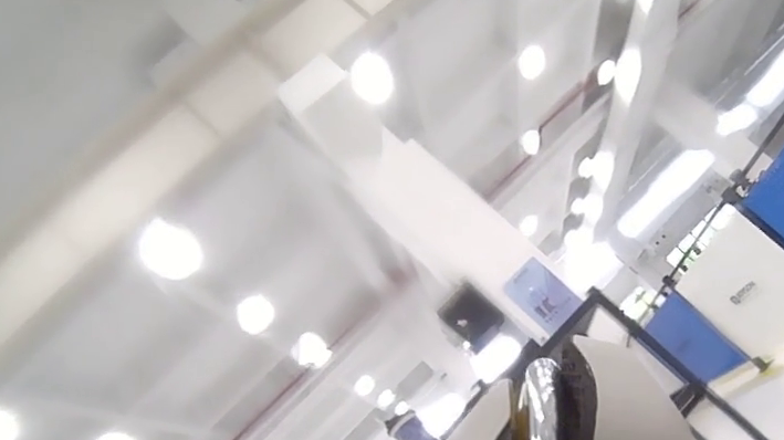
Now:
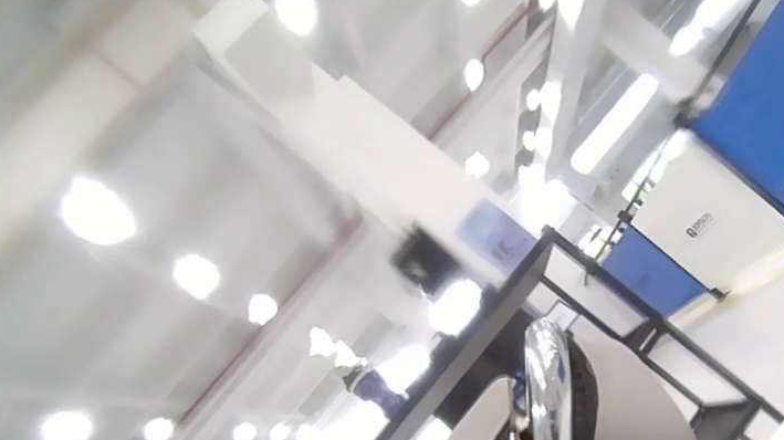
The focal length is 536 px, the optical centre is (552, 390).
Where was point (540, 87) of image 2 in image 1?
[592, 157]
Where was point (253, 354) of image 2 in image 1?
[299, 391]
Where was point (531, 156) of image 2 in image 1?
[579, 220]
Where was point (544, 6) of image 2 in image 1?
[602, 82]
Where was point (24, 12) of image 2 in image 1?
[126, 64]
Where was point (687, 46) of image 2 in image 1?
[736, 125]
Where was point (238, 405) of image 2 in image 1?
[279, 439]
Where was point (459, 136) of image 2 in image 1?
[513, 199]
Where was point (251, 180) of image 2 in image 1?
[315, 229]
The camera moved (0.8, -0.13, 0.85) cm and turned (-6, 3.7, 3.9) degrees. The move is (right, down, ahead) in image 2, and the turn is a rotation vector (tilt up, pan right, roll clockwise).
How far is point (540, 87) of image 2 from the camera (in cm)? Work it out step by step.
In image 1: (592, 157)
Lens distortion: small
Corrected for the turn = (592, 157) rotated by (6, -3.7, -3.9) degrees = (540, 86)
Disparity in y = 86 - 87 = -1 px, too small to triangulate
Depth by eye ≈ 516.7 cm
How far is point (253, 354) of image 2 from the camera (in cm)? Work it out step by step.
In image 1: (299, 391)
Lens distortion: small
Corrected for the turn = (299, 391) rotated by (6, -3.7, -3.9) degrees = (253, 353)
Disparity in y = 353 - 354 = -1 px, too small to triangulate
Depth by eye ≈ 486.3 cm
